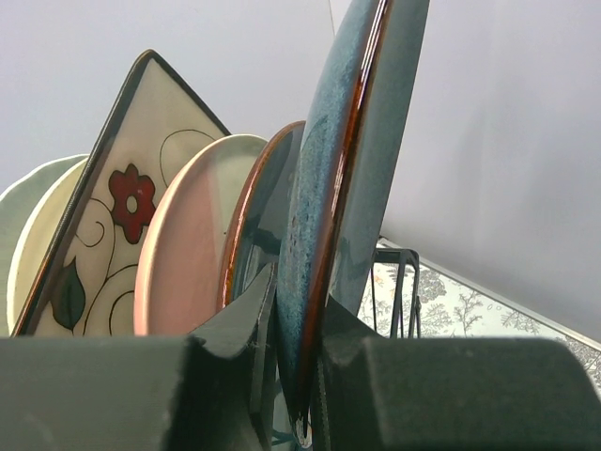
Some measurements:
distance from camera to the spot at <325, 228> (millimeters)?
The depth is 84 millimeters.
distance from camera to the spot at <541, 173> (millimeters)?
The depth is 425 millimeters.
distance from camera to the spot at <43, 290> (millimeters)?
The depth is 142 millimeters.
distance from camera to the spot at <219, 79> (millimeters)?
The depth is 465 millimeters.
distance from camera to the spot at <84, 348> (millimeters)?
The depth is 33 millimeters.
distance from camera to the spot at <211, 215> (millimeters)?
The depth is 200 millimeters.
